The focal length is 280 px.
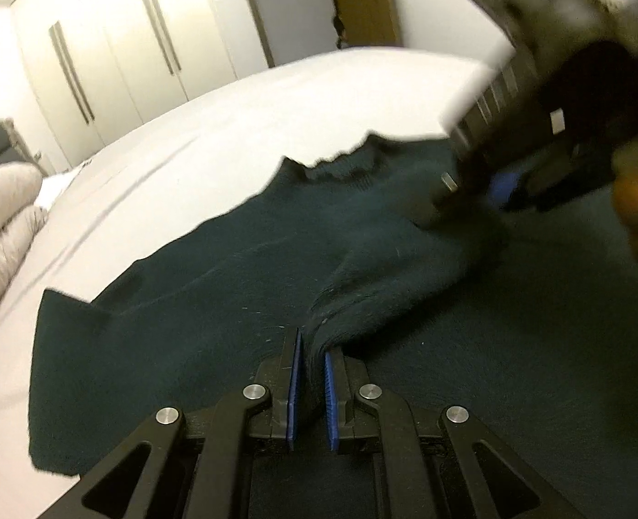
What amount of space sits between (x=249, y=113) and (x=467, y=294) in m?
0.51

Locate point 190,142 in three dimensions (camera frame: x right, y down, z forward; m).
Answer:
(-0.244, -0.224, 0.467)

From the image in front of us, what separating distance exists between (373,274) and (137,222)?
0.985 feet

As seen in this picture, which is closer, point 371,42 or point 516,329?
point 516,329

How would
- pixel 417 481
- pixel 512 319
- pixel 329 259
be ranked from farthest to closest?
pixel 329 259, pixel 512 319, pixel 417 481

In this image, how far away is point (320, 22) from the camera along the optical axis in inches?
98.88

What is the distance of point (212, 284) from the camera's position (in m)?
0.17

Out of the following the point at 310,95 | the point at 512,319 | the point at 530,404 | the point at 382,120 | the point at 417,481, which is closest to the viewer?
the point at 417,481

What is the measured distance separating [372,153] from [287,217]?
0.10 m

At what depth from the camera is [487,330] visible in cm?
11.7

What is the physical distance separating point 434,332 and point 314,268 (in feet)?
0.25

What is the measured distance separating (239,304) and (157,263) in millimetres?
92

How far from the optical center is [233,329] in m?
0.14

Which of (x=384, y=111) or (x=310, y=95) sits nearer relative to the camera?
(x=384, y=111)

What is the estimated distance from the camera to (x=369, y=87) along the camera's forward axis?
436 millimetres

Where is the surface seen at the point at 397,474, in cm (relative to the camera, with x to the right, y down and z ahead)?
(1.7, 4.7, 4.7)

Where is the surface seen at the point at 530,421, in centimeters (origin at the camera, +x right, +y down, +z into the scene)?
(9.2, 6.9, 8.1)

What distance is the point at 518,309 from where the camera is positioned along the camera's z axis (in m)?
0.12

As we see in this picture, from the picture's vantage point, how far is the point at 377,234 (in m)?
0.16

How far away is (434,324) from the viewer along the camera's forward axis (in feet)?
0.41

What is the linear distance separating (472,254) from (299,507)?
151 millimetres

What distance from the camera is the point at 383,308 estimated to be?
125mm

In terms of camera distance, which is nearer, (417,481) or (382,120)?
(417,481)
